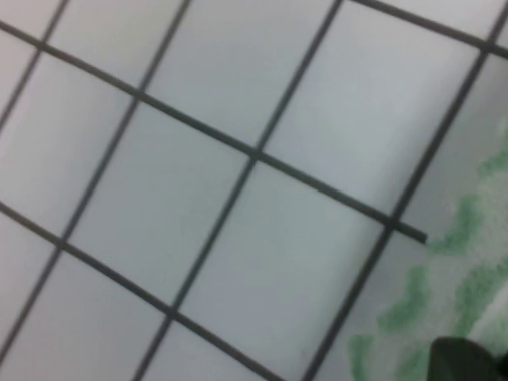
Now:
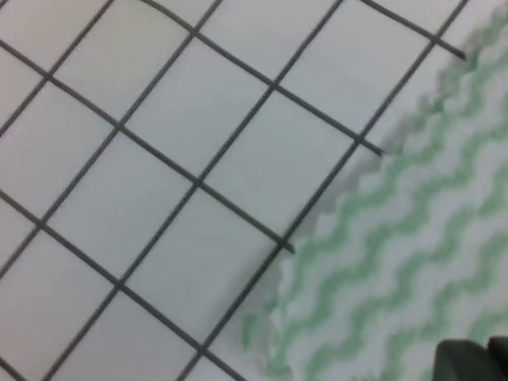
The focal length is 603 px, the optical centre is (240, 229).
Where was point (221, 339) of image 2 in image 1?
[324, 376]
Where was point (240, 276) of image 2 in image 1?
[337, 281]
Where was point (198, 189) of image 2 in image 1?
[258, 164]
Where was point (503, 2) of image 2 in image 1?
out of view
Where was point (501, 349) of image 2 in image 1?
on the gripper
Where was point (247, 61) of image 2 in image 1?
out of view
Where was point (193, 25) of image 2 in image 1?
out of view
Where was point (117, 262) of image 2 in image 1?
[165, 281]
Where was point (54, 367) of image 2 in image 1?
out of view
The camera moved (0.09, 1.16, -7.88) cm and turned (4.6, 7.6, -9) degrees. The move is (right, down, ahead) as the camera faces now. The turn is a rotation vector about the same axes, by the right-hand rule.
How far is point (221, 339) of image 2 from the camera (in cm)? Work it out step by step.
Same point in image 1: (324, 376)
Lens distortion: small
Corrected for the turn = (324, 376) rotated by (-4.6, -7.6, 9) degrees = (217, 432)
Shift in y = 432 - 339 = 93 px
Pixels from centre = 432 - 229 = 203 px
Depth = (focal length * move down - pixels from centre * move ahead) / shift = (603 * 1.16 - 203 * (-7.88)) / 93 = (699.48 - (-1599.64)) / 93 = 2299.12 / 93 = 24.7 cm
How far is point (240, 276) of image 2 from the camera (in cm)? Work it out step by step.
Same point in image 1: (337, 281)
Lens distortion: small
Corrected for the turn = (337, 281) rotated by (-4.6, -7.6, 9) degrees = (244, 338)
Shift in y = 338 - 276 = 62 px
Pixels from centre = 338 - 229 = 109 px
Depth = (focal length * move down - pixels from centre * move ahead) / shift = (603 * 1.16 - 109 * (-7.88)) / 62 = (699.48 - (-858.92)) / 62 = 1558.4 / 62 = 25.1 cm
